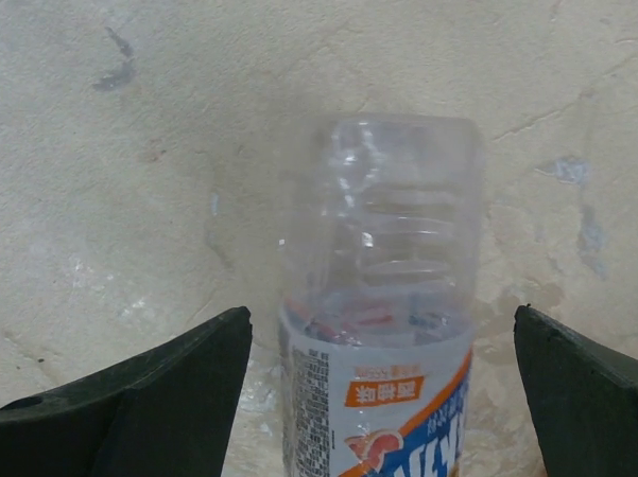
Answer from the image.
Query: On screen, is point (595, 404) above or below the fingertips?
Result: below
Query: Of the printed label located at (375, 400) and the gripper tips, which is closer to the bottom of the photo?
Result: the printed label located at (375, 400)
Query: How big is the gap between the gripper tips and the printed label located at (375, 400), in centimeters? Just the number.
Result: 1.8
